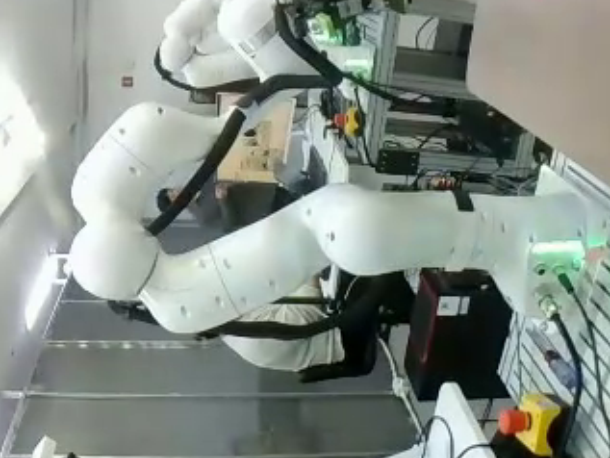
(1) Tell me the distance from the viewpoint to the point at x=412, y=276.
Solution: 282.1 cm
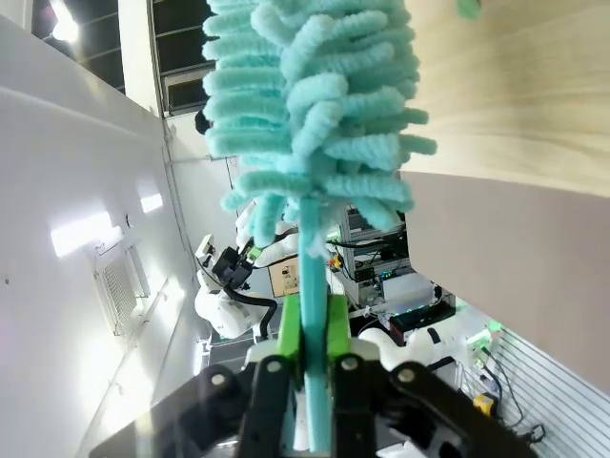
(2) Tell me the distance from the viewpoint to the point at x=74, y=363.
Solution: 178.2 cm
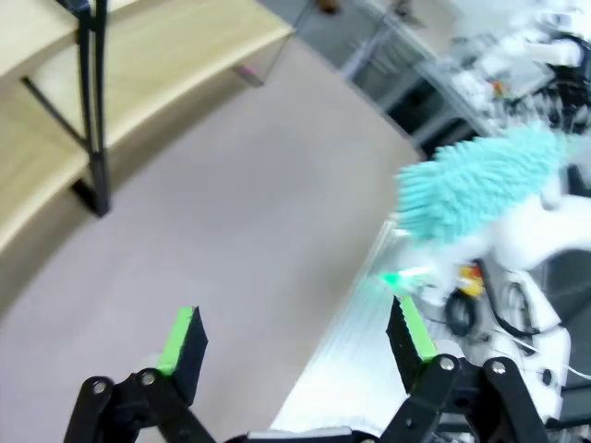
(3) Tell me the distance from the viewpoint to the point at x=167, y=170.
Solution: 53.2 cm
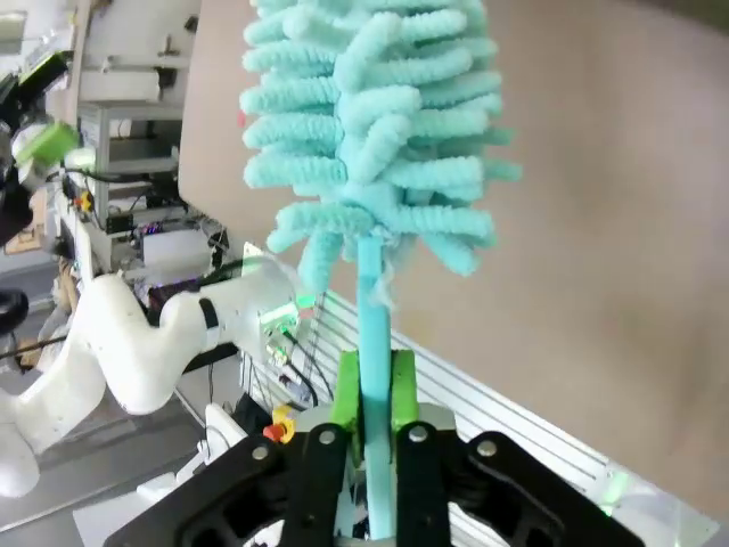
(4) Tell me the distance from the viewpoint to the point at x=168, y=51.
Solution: 249.2 cm
